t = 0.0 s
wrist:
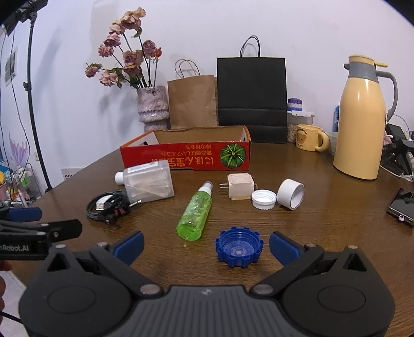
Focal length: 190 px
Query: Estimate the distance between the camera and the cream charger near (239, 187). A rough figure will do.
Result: 32 centimetres
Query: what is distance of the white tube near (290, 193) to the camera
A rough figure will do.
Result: 27 centimetres
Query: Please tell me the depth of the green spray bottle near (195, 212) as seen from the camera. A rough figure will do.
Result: 25 centimetres
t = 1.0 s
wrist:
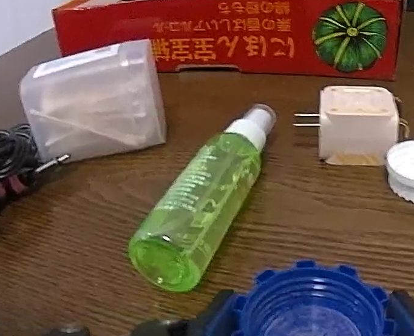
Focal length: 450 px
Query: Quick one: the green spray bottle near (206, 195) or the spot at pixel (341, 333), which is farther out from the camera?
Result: the green spray bottle near (206, 195)
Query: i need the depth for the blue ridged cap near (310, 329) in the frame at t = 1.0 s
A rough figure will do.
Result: 13 centimetres
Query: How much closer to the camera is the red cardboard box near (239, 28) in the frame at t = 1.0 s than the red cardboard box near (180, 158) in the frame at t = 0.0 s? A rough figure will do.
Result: 9 centimetres
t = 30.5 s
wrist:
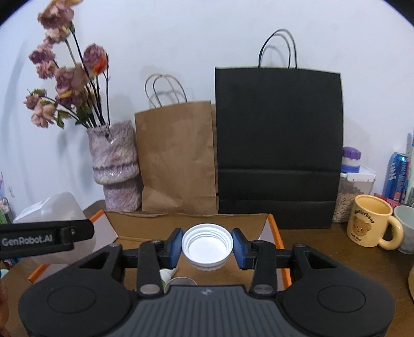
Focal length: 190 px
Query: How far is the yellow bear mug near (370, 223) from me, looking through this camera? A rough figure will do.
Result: 26 centimetres
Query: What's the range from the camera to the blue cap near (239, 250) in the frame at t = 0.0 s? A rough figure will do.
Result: 21 centimetres
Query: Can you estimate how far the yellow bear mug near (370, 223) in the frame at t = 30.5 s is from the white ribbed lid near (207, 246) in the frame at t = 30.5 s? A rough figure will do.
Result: 34 centimetres
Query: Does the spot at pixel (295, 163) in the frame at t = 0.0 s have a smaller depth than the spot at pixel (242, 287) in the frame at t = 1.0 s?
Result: no
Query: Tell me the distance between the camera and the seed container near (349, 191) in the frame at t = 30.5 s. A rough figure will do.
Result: 33 centimetres
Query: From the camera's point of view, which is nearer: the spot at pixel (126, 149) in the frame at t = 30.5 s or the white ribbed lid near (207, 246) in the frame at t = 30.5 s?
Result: the white ribbed lid near (207, 246) in the frame at t = 30.5 s
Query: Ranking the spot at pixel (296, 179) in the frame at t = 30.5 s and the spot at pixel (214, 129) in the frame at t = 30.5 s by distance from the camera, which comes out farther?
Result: the spot at pixel (214, 129) in the frame at t = 30.5 s
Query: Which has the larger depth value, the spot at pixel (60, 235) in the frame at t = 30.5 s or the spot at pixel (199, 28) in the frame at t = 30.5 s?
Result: the spot at pixel (199, 28) in the frame at t = 30.5 s
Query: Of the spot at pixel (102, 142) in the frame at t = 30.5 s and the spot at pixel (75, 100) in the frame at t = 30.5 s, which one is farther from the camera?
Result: the spot at pixel (102, 142) in the frame at t = 30.5 s
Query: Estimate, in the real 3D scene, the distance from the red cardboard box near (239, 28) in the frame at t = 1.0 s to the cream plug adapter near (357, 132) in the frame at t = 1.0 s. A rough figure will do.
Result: 17 centimetres
